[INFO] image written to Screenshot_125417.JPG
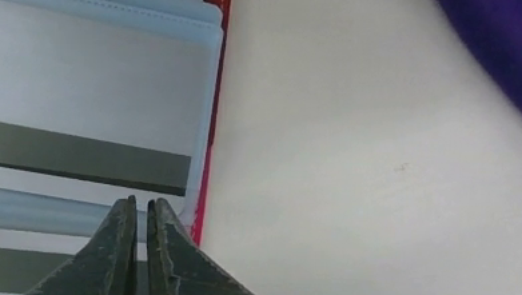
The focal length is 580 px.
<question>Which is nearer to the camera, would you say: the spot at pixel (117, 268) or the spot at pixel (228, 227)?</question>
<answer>the spot at pixel (117, 268)</answer>
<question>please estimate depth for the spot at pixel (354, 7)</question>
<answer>8.7 inches</answer>
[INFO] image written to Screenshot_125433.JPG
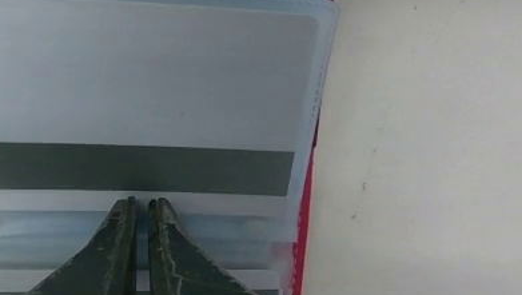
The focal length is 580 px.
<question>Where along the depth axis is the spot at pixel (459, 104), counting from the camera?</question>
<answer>7.0 inches</answer>
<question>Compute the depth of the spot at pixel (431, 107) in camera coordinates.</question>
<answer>6.9 inches</answer>
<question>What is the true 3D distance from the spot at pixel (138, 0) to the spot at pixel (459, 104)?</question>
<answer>3.9 inches</answer>
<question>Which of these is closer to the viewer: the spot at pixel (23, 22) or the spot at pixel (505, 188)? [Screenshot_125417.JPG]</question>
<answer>the spot at pixel (23, 22)</answer>
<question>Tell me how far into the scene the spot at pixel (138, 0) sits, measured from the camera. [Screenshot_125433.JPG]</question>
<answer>5.2 inches</answer>
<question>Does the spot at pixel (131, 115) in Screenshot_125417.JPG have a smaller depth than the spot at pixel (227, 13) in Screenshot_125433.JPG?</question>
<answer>no</answer>
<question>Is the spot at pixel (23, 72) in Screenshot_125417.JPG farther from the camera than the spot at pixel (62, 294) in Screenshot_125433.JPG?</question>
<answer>yes</answer>
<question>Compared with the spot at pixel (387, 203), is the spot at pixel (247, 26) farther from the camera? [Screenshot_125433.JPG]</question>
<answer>no</answer>
